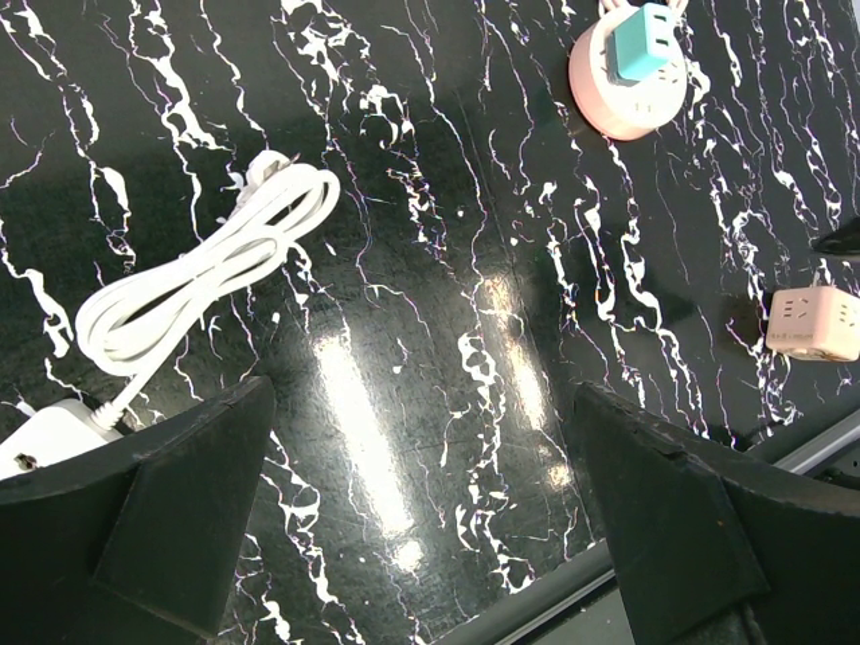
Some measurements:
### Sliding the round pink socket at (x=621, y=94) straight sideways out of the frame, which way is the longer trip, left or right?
left

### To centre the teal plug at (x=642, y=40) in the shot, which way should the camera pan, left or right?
right

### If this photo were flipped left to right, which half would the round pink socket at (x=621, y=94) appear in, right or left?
left

